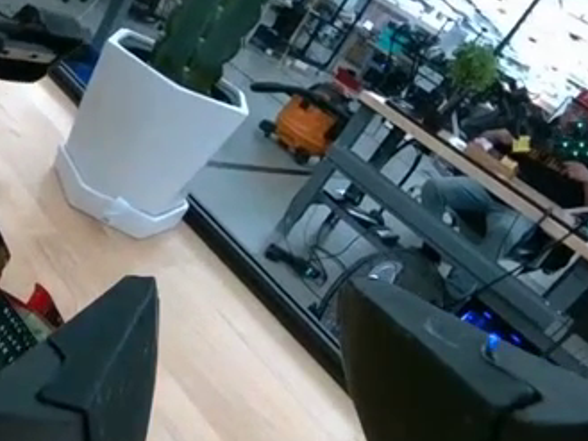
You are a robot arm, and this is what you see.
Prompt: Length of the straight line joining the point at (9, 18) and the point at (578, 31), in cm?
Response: 399.6 centimetres

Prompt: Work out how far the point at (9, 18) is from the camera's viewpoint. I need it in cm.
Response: 28.4 centimetres

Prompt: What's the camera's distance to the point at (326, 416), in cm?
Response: 46.0 centimetres

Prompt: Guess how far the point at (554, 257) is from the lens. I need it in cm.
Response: 231.7 centimetres

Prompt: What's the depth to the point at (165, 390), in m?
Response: 0.374 metres

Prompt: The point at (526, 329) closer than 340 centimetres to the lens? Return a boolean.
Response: True

